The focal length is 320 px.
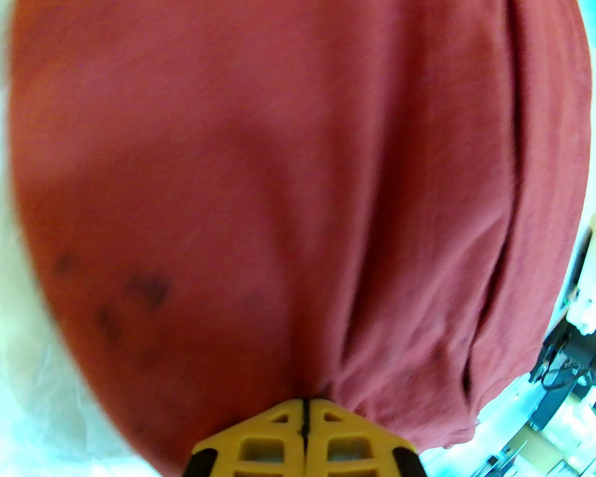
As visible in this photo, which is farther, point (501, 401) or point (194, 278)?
point (501, 401)

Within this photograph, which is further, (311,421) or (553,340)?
(553,340)

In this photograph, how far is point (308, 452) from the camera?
5.9 centimetres

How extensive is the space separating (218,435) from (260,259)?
0.04 m

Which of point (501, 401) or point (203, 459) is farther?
point (501, 401)

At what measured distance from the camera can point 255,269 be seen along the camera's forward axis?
0.239 feet

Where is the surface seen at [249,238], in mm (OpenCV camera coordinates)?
(-11, 0, 70)

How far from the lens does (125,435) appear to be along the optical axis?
0.227ft

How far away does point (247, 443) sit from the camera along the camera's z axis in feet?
0.21

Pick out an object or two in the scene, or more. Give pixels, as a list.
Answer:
- maroon shirt (296, 184)

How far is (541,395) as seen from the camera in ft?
1.53

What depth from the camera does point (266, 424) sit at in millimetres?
71

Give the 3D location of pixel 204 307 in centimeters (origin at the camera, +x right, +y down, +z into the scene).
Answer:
(-2.1, 1.6, 7.0)

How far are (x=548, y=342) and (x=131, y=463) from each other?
15.16 inches

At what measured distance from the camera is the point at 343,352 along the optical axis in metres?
0.09

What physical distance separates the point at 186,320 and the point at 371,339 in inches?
2.24

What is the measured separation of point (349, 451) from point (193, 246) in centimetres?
6.4

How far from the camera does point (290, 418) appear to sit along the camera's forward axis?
2.94 inches
